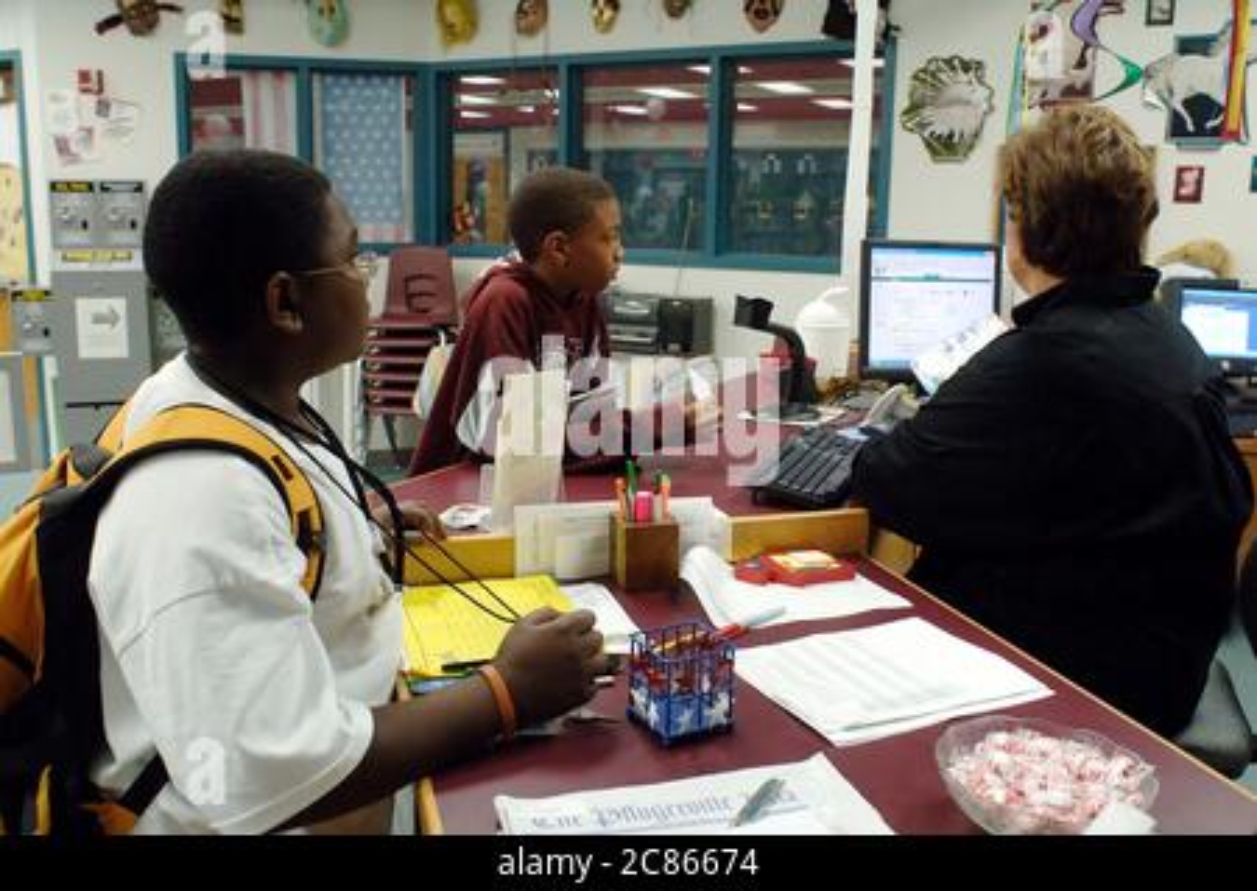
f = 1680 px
Operator: Going by depth from the camera, is the lanyard cord the nearer one relative to the computer monitor located at (x=920, y=300)?
Robot: Yes
Operator: Depth comparison between the yellow paper and the spot at pixel (x=1152, y=57): which is farther?
Robot: the spot at pixel (x=1152, y=57)
Operator: What's the camera's distance to the cup of markers located at (x=643, y=534)? [m] A rough figure will do.
Robot: Close to 2.2 metres.
Operator: Is the separation between the pen holder located at (x=680, y=682) and the camera under 3 metres?
Robot: Yes
Operator: What's the distance from my viewpoint to the spot at pixel (x=6, y=733)? [m] A rough figure will do.
Robot: Approximately 1.6 metres.
Operator: What depth does the camera see the spot at pixel (x=481, y=573) at? [m] A rough figure will do.
Robot: 2.3 metres from the camera.
Operator: Give the depth of the spot at pixel (x=1124, y=180) relative to the camera. [m] A rough figure will do.
Robot: Somewhere near 2.2 metres.
